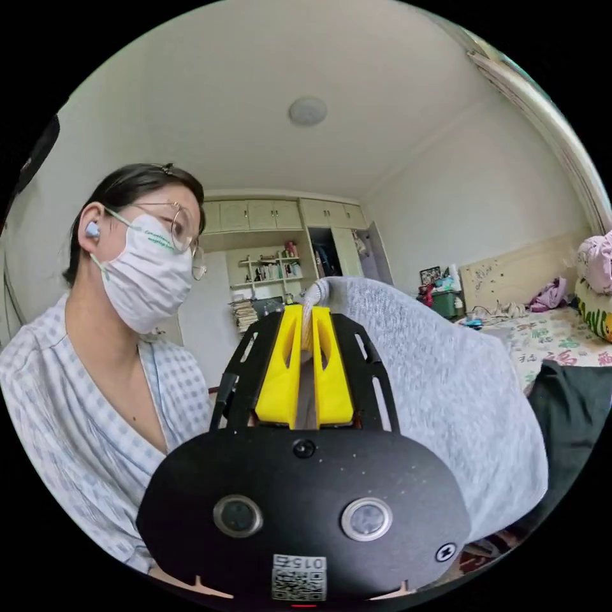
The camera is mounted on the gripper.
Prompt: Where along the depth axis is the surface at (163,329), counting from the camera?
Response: 2.23 m

